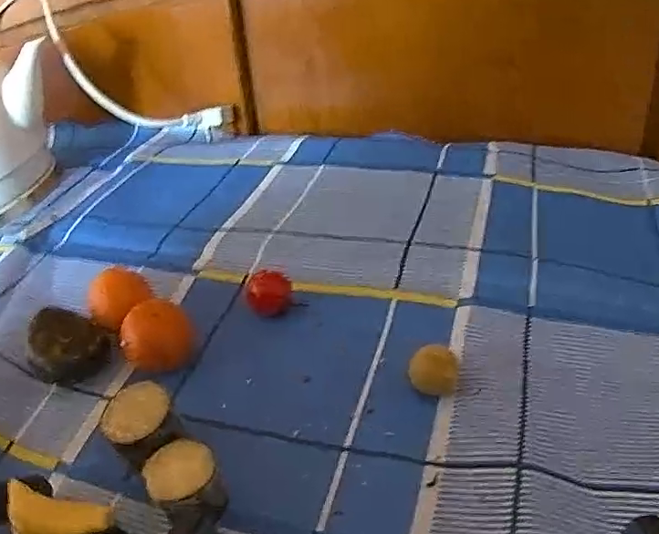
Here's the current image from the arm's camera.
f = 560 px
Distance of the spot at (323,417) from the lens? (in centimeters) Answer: 25.5 cm
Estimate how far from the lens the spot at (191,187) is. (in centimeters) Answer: 46.0 cm
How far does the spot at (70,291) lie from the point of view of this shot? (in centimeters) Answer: 35.7 cm
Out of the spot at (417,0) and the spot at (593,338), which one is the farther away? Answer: the spot at (417,0)
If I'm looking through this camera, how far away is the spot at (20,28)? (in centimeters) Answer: 55.5 cm
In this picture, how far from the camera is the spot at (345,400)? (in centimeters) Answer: 26.2 cm
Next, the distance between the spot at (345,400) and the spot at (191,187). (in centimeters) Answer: 26.8 cm
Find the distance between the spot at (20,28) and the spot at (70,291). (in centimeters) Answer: 41.4 cm
